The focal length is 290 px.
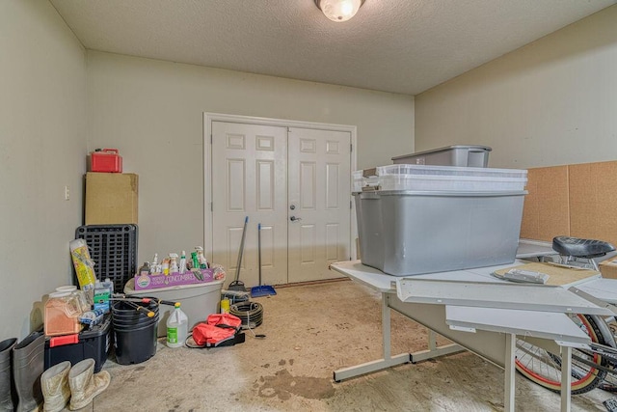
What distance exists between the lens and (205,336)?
2.21 m

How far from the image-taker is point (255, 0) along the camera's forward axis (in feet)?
7.43

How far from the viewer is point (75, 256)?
7.87 ft

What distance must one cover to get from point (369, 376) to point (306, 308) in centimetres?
125

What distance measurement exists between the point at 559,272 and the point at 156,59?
3905mm

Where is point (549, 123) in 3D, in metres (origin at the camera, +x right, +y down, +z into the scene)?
(2.28, -0.79, 2.80)

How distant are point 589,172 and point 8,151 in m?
4.13

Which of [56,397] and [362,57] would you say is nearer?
[56,397]

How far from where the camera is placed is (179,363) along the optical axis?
2.02m

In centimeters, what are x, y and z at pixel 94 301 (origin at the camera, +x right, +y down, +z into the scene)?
(-156, 70, 215)

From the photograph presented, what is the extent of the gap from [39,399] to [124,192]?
1749 millimetres

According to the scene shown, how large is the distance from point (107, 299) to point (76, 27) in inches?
93.7

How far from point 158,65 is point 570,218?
431 centimetres

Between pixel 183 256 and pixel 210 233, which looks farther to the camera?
pixel 210 233

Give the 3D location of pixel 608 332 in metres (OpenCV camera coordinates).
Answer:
(1.60, 0.67, 1.57)

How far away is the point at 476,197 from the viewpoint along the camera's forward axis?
145 centimetres

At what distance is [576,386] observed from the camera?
165 cm

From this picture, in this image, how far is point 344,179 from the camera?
4.12m

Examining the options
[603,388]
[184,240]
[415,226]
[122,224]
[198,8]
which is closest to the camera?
[415,226]

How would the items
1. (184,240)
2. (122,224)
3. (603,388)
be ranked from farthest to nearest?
(184,240), (122,224), (603,388)

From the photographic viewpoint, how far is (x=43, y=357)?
5.70 feet

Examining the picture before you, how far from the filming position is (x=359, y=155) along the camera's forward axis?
13.8 feet

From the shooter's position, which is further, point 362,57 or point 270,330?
point 362,57
